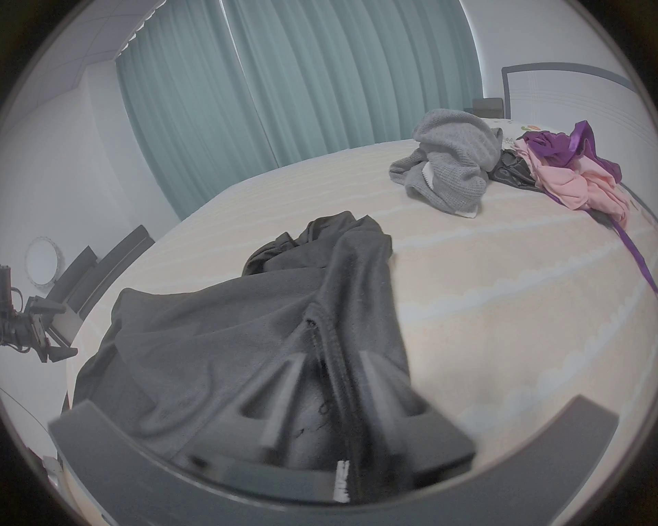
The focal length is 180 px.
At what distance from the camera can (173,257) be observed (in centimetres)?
35.2

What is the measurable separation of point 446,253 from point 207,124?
193.5 cm

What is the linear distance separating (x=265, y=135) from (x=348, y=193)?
53.43 inches

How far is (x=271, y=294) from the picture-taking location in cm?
16.3

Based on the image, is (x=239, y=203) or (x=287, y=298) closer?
(x=287, y=298)

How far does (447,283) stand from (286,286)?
0.452 ft

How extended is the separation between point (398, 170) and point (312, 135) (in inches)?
46.68

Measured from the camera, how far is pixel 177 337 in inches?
6.03

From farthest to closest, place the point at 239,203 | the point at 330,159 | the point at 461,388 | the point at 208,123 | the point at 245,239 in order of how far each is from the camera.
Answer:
1. the point at 208,123
2. the point at 330,159
3. the point at 239,203
4. the point at 245,239
5. the point at 461,388

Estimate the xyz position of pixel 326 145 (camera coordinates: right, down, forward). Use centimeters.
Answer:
(-1.4, -89.5, 120.2)

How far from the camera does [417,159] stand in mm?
276

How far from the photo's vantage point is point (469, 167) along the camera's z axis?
0.511ft

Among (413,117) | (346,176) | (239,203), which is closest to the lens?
(346,176)

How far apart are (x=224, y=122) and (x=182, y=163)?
0.715m

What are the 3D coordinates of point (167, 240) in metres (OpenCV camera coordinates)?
(-0.630, -0.087, 0.542)

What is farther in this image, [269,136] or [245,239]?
[269,136]

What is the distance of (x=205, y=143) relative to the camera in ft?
4.057

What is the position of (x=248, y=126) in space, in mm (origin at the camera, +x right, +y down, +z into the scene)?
(-647, -1104, 1133)

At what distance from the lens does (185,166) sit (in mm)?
1394

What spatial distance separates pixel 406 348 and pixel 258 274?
0.148 metres

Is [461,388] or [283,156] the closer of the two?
[461,388]

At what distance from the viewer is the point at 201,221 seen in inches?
21.45

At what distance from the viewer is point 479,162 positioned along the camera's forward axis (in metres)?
0.177
